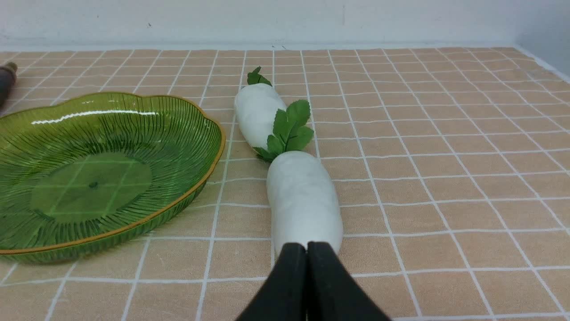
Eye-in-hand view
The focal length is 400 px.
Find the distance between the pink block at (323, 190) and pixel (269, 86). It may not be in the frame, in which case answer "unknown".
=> unknown
